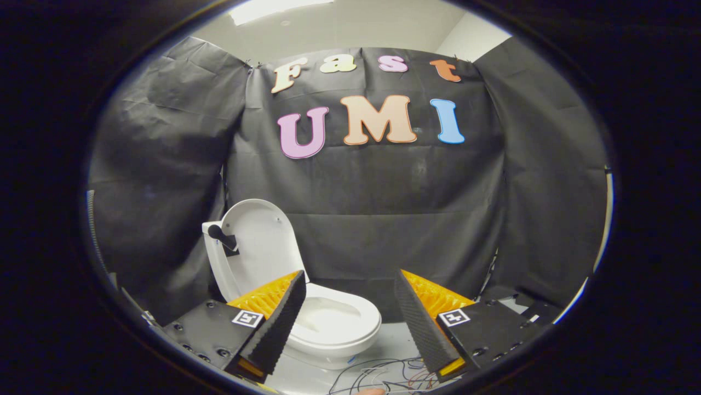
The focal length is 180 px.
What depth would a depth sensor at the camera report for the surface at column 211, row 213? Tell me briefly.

Roughly 73.1 cm.

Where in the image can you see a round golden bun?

There isn't a round golden bun in this view.

